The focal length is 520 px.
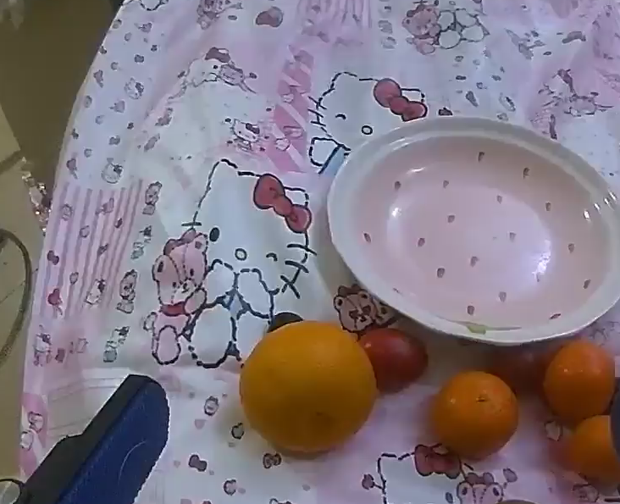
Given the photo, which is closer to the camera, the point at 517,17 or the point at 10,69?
the point at 517,17

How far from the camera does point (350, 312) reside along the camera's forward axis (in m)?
0.289

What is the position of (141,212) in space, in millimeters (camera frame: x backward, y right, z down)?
(-343, -115, -26)

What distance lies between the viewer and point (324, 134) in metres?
0.383

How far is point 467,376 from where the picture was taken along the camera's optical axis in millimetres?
244

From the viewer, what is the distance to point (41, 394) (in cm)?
30.2

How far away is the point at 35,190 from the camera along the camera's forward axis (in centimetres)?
108.5

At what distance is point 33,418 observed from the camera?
0.965 ft

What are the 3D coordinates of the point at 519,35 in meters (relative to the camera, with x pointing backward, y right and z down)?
(-0.495, 0.220, -0.235)

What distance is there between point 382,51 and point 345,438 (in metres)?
0.361

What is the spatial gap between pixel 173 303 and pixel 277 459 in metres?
0.105

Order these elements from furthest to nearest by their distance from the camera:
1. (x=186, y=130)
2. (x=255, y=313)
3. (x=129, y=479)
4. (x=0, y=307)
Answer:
1. (x=0, y=307)
2. (x=186, y=130)
3. (x=255, y=313)
4. (x=129, y=479)

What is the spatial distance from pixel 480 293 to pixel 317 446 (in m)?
0.140

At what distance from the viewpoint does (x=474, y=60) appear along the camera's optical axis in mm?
430

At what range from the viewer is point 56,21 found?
670 mm

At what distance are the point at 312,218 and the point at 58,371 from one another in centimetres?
19.4

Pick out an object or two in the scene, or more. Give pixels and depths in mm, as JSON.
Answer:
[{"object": "Hello Kitty bedsheet", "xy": [555, 46], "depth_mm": 472}, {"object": "empty pink plate", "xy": [483, 232], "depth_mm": 335}]

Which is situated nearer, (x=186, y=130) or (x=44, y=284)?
(x=44, y=284)
